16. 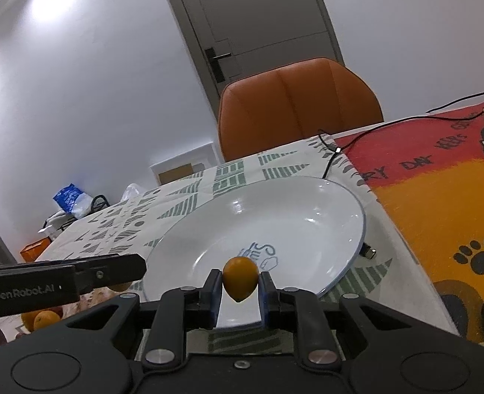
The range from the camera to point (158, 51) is 1550 millimetres.
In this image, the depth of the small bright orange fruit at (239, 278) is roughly 135 millimetres.
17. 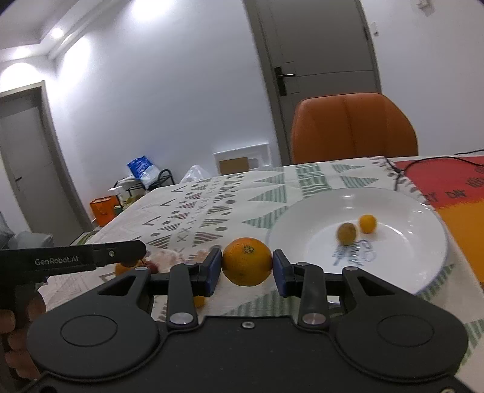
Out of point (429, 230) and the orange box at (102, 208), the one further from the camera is the orange box at (102, 208).
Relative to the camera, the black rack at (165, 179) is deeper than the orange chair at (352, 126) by 1229 millimetres.
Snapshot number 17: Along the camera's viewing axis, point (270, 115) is 1669 millimetres out.
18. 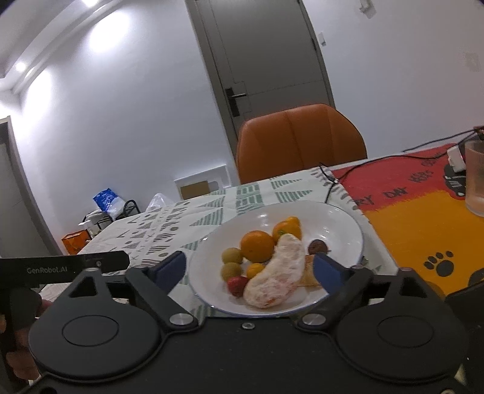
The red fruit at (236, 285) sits 234 millimetres from the camera.
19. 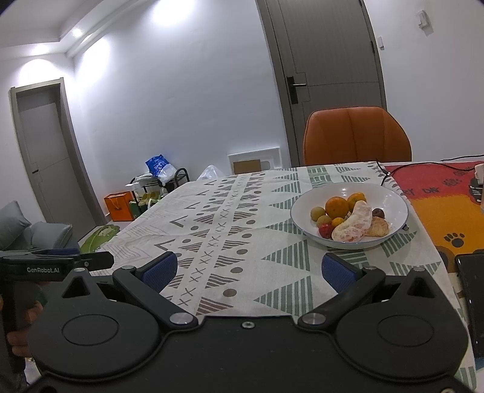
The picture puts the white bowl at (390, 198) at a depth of 362 millimetres.
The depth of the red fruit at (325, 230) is 342 millimetres.
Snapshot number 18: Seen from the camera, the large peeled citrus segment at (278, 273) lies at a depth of 221 millimetres.
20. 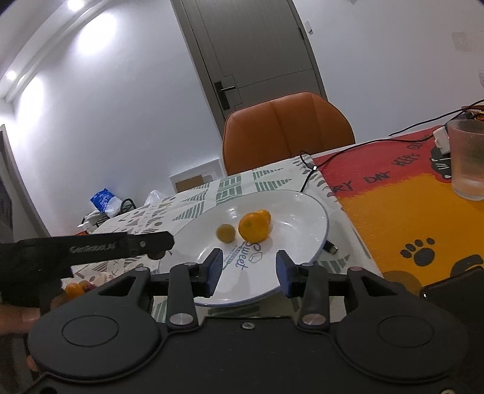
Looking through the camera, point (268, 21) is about 1353 millimetres away.
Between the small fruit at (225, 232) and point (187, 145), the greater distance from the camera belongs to point (187, 145).
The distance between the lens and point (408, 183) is 303 millimetres.
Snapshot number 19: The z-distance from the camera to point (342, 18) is 1282 millimetres.
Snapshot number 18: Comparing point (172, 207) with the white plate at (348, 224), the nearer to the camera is the white plate at (348, 224).
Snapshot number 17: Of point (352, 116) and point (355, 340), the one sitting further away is point (352, 116).
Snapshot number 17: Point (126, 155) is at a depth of 2053 millimetres.
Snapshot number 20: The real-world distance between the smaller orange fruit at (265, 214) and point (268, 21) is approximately 1771 millimetres.
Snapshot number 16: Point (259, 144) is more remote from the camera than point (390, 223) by 545 millimetres.
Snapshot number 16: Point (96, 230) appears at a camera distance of 523 millimetres.
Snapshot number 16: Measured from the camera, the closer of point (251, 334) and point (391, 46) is point (251, 334).
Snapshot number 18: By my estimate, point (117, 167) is 1842 millimetres from the camera.
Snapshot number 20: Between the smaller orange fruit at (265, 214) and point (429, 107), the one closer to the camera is the smaller orange fruit at (265, 214).
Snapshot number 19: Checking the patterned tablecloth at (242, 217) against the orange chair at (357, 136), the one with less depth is the patterned tablecloth.
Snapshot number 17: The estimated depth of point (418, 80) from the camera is 830 millimetres.
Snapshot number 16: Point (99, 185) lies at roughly 1939 millimetres from the camera.
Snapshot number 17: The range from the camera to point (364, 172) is 431 millimetres.
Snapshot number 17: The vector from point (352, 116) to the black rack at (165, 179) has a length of 1692 millimetres.
